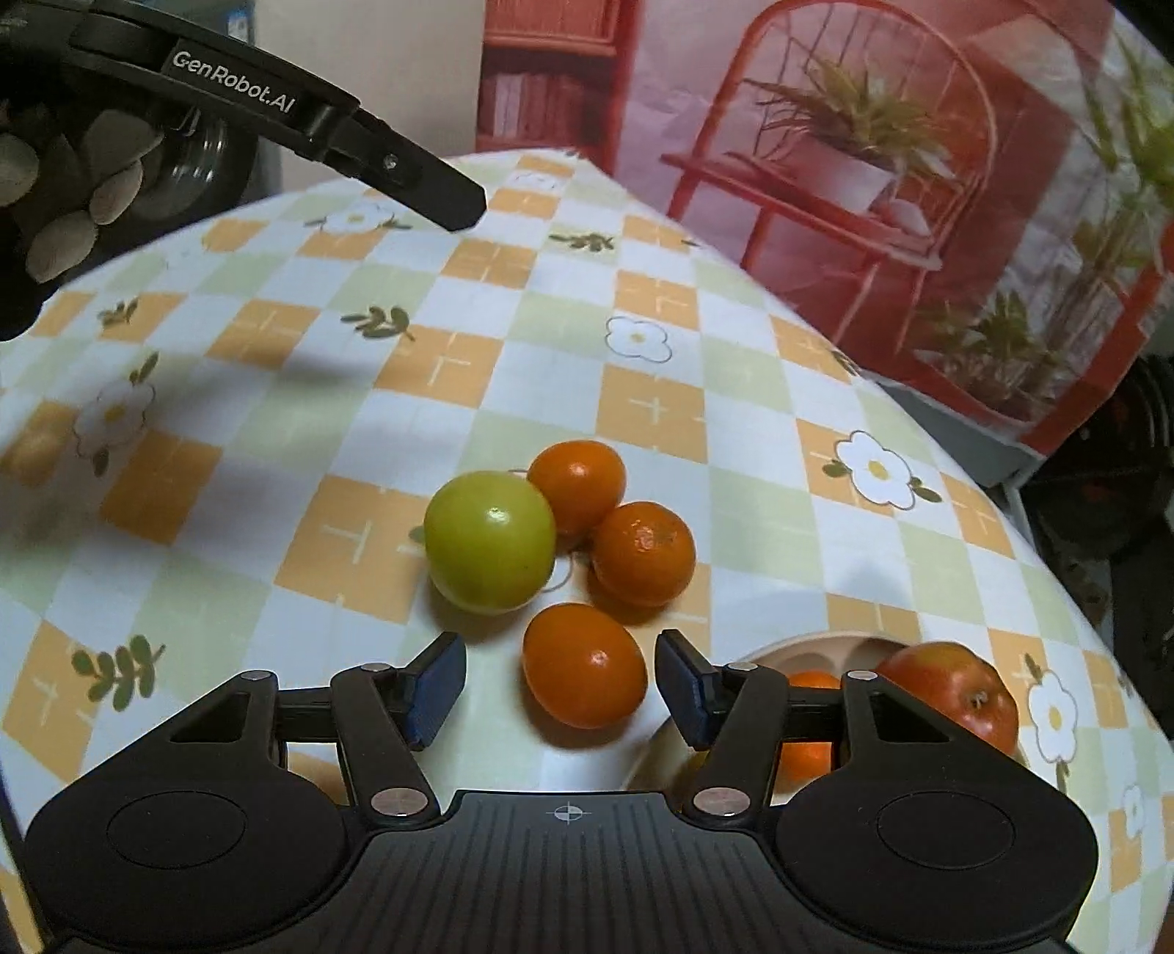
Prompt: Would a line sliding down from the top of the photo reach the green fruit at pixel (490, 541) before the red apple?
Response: yes

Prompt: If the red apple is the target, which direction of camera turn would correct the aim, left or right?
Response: right

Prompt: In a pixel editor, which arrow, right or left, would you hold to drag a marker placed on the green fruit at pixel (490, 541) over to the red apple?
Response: right

